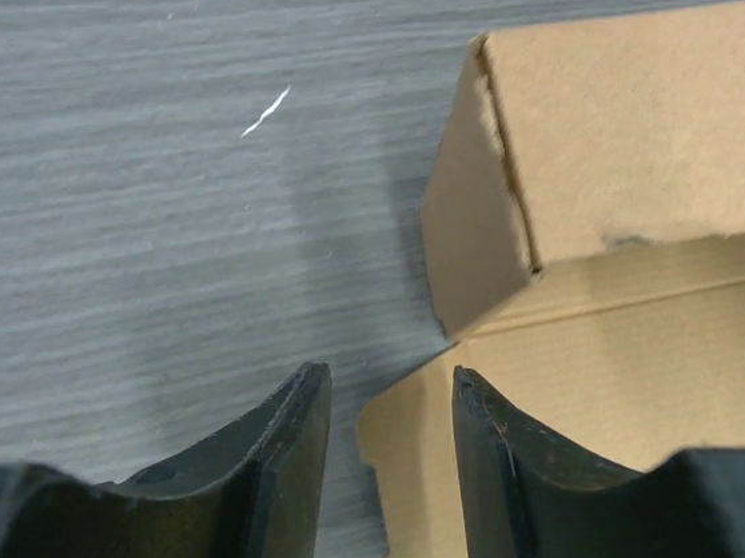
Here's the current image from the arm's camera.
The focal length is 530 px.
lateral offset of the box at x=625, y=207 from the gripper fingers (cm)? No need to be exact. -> right: 5
